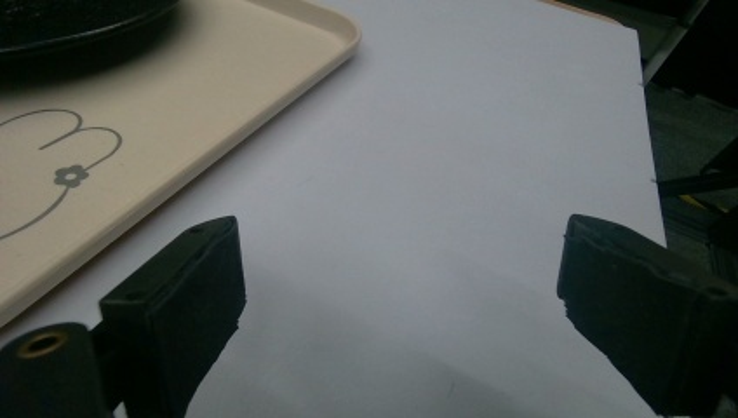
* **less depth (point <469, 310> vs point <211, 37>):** point <469, 310>
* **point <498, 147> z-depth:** 208 mm
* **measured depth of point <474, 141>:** 208 mm
